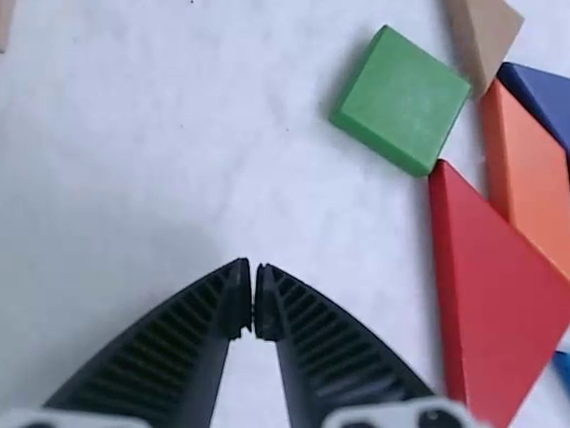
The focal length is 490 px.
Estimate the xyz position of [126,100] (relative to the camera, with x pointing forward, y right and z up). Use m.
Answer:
(0.136, -0.044, 0.031)

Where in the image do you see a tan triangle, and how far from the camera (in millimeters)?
(476, 18), 161 millimeters

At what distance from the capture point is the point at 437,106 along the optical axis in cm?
15.0

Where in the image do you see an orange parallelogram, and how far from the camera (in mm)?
[530,186], 162 mm

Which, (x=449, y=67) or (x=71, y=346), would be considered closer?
(x=71, y=346)

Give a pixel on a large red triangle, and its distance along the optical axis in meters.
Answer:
[496, 288], 0.154 meters

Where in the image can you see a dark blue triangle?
[569,118]

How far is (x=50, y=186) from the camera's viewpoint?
129mm

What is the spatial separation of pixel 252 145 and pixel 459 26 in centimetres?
8.3

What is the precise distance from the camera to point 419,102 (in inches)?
5.84

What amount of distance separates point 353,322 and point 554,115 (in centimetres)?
11.6

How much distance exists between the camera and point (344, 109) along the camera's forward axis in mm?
143

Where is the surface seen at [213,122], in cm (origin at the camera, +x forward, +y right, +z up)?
(14.1, -2.1, 2.6)

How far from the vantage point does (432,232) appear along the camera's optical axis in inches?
6.14

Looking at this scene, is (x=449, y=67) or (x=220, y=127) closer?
(x=220, y=127)

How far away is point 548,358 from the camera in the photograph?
0.513ft

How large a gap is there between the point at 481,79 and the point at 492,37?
0.046 feet

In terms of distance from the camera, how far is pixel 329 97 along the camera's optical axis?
0.495 feet

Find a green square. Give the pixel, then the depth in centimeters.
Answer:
(401, 99), 14.7 centimeters

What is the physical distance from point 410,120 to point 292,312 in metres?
0.074

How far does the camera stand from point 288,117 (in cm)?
14.7
